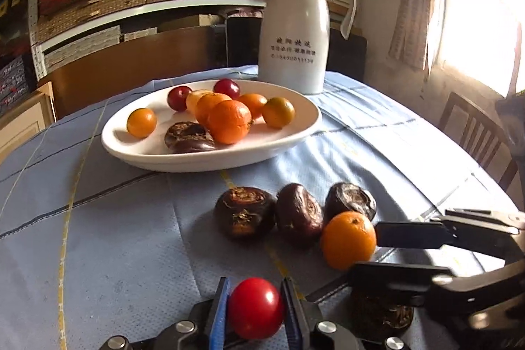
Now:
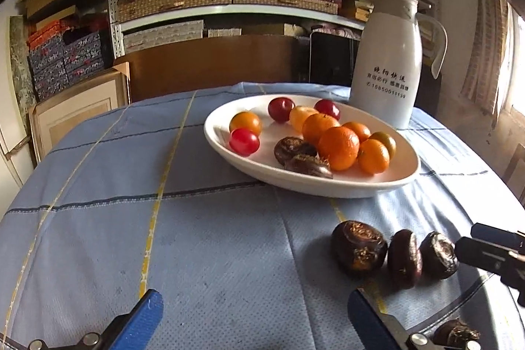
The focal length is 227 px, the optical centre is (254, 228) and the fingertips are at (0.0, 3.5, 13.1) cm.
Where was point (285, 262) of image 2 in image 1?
[173, 242]
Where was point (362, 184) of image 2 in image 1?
[244, 148]
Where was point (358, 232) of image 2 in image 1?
[239, 197]
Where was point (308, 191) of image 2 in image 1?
[194, 169]
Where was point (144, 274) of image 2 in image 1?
[61, 280]
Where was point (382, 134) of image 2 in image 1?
[278, 98]
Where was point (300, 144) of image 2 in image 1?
[187, 126]
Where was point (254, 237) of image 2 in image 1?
[146, 224]
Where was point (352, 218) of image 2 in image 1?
[242, 185]
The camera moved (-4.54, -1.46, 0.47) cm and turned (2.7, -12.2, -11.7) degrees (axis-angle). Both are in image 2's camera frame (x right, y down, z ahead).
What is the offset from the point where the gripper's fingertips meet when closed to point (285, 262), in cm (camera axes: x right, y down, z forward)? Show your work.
Same point in image 1: (173, 242)
Lens distortion: small
Corrected for the turn = (173, 242) rotated by (-2.7, 12.2, 11.7) degrees = (222, 241)
Shift in x = 222 - 285 = -63 px
Pixels from centre = 222 - 254 = -32 px
Depth = (focal length × move right - pixels from centre × move ahead) / shift = (227 × (-4.54) - (-32) × 0.47) / (-63) = (-1030.58 - (-15.04)) / (-63) = -1015.54 / (-63) = 16.1 cm
Right of the camera = (x - centre x) × depth / focal length = (285 - 254) × 16.1 / 227 = 2.2 cm
Down from the camera = (y - centre y) × depth / focal length = (262 - 228) × 16.1 / 227 = 2.4 cm
From the fingertips = (right, down, depth) - fingertips = (2.2, 2.4, 16.1) - (0.0, 3.5, 13.1) = (2.2, -1.1, 3.0) cm
Between the fingers? no
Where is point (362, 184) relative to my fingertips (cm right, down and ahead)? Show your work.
Same point in image 1: (244, 148)
Lens distortion: too large to triangulate
Depth ≈ 15.0 cm
Right of the camera ≈ 7.8 cm
Down from the camera ≈ -3.2 cm
From the fingertips = (right, down, depth) - fingertips = (7.8, -3.2, 15.0) - (0.0, 3.5, 13.1) = (7.8, -6.7, 1.9) cm
Between the fingers? no
